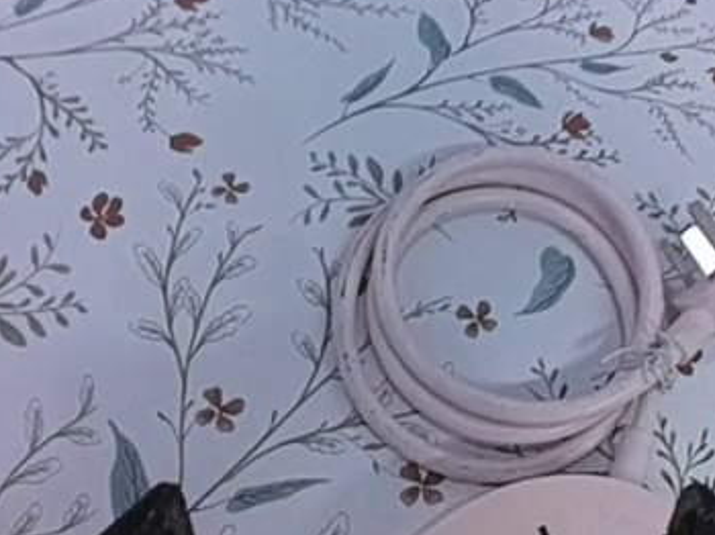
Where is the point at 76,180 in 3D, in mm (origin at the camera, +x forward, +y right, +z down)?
(235, -101, -29)

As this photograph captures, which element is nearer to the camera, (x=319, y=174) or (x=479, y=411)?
(x=479, y=411)

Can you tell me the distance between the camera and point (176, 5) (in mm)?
271

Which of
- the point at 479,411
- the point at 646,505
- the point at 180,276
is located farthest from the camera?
the point at 180,276

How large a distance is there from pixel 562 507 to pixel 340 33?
0.192 meters

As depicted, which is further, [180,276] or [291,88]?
[291,88]

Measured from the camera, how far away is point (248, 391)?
0.676ft

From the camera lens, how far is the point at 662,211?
0.233m

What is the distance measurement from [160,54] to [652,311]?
0.203 meters

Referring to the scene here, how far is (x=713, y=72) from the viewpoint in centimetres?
26.1

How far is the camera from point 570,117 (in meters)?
0.249

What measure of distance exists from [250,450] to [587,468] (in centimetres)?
9.8

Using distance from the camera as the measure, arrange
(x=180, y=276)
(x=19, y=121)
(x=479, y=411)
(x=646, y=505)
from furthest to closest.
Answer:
1. (x=19, y=121)
2. (x=180, y=276)
3. (x=479, y=411)
4. (x=646, y=505)

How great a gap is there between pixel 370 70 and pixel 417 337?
4.19 inches

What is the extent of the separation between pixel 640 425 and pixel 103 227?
18.6cm

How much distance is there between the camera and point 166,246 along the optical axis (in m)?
0.225

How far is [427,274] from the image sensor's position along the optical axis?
0.222 metres

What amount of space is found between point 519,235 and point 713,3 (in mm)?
166

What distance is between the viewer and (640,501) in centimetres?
16.4

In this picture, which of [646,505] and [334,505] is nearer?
[646,505]

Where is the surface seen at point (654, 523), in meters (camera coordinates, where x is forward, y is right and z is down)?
(0.162, 0.074, 0.069)

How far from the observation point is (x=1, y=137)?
0.242 m

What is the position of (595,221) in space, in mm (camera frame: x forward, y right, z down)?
(224, 80, -15)
